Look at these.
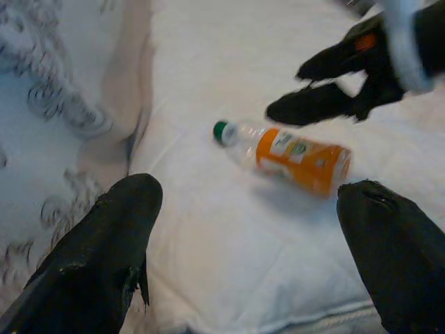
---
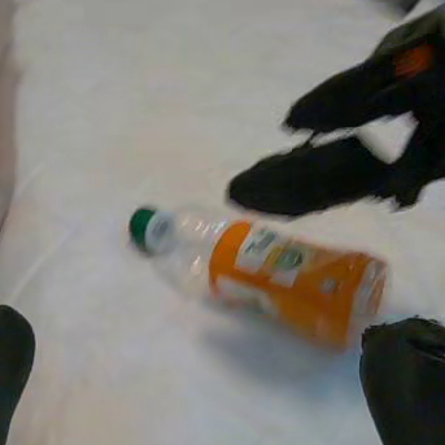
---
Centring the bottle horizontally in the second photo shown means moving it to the left.
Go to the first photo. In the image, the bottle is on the right.
